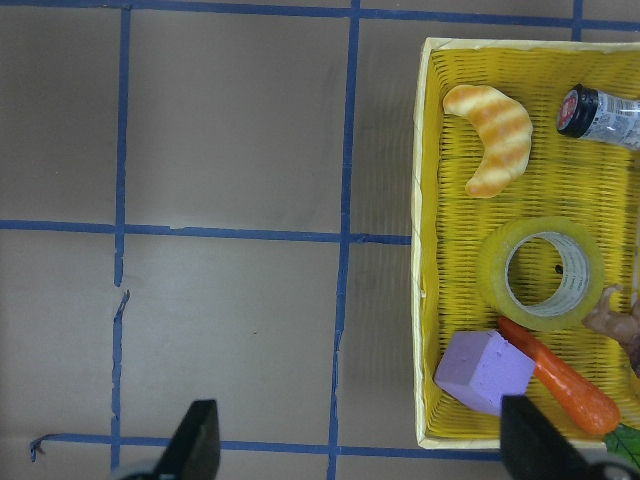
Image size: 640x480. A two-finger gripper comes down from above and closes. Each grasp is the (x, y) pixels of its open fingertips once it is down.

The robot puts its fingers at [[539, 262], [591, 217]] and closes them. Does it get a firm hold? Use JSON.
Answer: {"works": true}

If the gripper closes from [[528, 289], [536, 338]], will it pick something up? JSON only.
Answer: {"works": true}

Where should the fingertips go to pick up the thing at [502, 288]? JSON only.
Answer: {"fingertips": [[539, 249], [553, 207]]}

